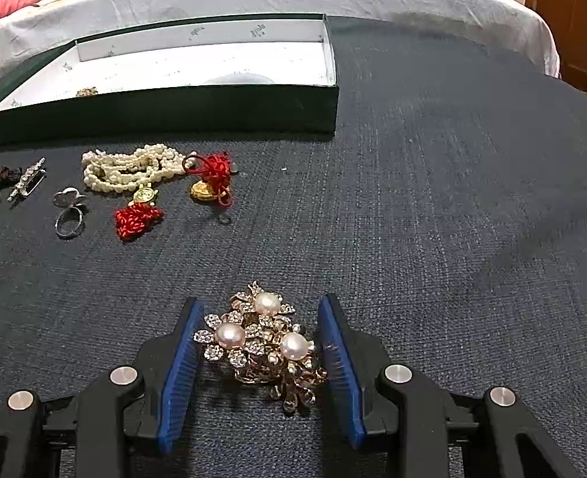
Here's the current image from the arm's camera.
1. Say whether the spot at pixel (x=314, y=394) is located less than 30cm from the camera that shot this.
Yes
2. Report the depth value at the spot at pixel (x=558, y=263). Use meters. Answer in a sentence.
The distance from the camera to the spot at pixel (x=558, y=263) is 0.155m.
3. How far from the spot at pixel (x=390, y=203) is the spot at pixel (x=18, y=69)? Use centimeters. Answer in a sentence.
The straight-line distance between the spot at pixel (x=18, y=69) and the spot at pixel (x=390, y=203) is 68.8cm.
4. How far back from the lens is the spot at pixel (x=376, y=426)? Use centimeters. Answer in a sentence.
From the lens, the spot at pixel (x=376, y=426) is about 6.5cm away.
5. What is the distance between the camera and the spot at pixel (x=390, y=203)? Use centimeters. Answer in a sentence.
Relative to the camera, the spot at pixel (x=390, y=203) sits at a depth of 18.6cm.
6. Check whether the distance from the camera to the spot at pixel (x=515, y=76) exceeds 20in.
No
